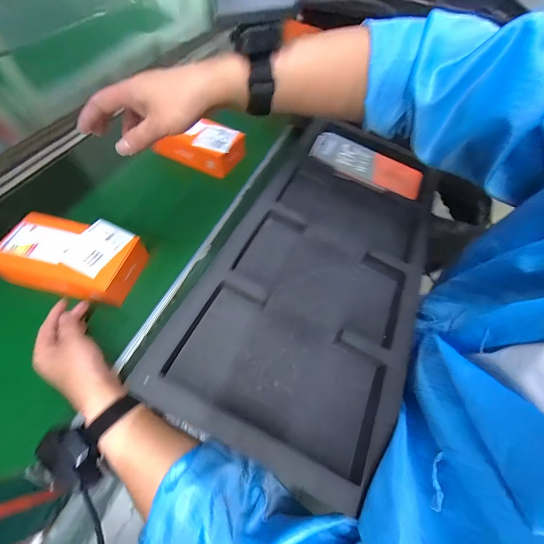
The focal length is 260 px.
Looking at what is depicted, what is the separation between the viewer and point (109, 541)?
278 millimetres

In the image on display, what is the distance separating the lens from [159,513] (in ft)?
0.789

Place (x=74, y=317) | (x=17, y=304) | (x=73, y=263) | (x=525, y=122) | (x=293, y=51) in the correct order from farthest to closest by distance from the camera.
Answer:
(x=17, y=304)
(x=73, y=263)
(x=74, y=317)
(x=293, y=51)
(x=525, y=122)

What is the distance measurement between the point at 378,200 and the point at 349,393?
0.917 ft

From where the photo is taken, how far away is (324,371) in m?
0.257

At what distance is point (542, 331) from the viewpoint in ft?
0.548

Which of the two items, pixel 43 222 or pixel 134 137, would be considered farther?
pixel 43 222

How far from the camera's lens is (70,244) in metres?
0.399

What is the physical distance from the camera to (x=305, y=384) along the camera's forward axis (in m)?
0.248

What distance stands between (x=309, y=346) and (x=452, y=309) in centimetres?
15.1

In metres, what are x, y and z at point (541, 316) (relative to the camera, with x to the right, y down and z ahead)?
(0.177, 0.029, 0.171)

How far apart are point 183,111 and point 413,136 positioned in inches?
9.28

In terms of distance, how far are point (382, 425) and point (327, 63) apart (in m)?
0.338

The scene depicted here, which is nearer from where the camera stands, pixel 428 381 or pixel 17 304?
pixel 428 381

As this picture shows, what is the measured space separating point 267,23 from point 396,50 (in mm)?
120

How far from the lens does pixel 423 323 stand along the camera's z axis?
300 mm

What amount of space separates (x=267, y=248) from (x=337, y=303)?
104 millimetres

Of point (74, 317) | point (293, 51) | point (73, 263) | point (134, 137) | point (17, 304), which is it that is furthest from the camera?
point (17, 304)

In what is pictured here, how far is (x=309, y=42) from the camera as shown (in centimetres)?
24.5

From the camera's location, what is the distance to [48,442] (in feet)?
0.883

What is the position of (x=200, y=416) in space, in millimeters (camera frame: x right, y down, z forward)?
(-57, 115, 207)

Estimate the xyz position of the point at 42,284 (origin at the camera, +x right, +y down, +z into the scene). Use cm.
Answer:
(-35.6, 1.9, 40.1)

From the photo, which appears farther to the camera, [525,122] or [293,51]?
[293,51]
